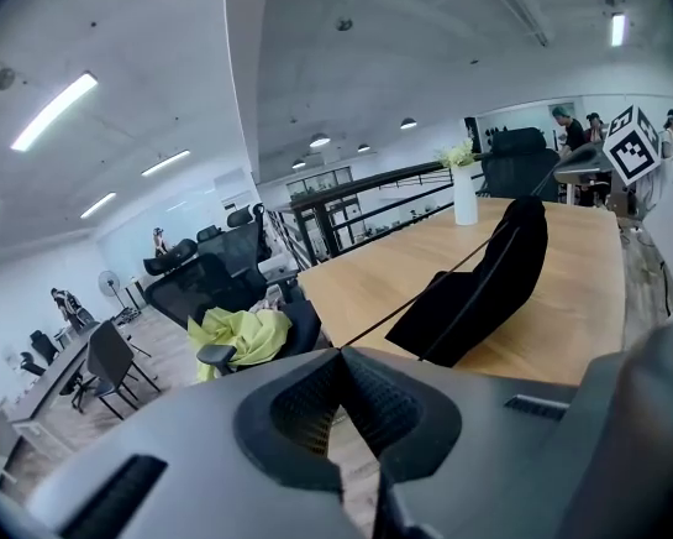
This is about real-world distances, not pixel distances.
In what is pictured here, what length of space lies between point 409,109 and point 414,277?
6.48m

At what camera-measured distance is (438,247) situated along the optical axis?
562mm

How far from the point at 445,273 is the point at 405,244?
0.857 ft

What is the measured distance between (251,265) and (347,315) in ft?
4.44

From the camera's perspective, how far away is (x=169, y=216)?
11.852 feet

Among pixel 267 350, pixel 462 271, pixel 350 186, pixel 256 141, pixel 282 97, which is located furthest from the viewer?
pixel 282 97

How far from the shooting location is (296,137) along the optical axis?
477.4 centimetres

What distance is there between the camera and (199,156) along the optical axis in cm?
351.8

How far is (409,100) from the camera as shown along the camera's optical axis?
3.88 meters

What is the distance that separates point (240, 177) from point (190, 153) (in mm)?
1444

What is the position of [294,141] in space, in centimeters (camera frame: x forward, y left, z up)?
(491.7, 129.8, 392.2)

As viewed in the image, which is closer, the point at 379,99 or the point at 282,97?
the point at 282,97

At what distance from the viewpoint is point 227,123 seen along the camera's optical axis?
3.11 meters

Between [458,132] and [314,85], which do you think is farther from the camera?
[458,132]

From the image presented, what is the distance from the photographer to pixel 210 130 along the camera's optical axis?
3.10 metres

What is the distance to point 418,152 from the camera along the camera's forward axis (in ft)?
17.78

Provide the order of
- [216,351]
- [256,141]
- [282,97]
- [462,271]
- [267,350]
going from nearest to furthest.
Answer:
1. [462,271]
2. [216,351]
3. [267,350]
4. [256,141]
5. [282,97]

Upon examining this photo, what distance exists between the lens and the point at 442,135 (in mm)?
4686

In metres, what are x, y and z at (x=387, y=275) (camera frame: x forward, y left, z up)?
(0.518, -0.143, -0.016)

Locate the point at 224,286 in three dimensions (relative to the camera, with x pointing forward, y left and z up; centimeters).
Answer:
(107.5, 70.9, -11.2)

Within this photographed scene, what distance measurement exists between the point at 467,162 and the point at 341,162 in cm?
734.0

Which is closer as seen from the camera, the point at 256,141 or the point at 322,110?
the point at 256,141

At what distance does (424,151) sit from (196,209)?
23.474 feet
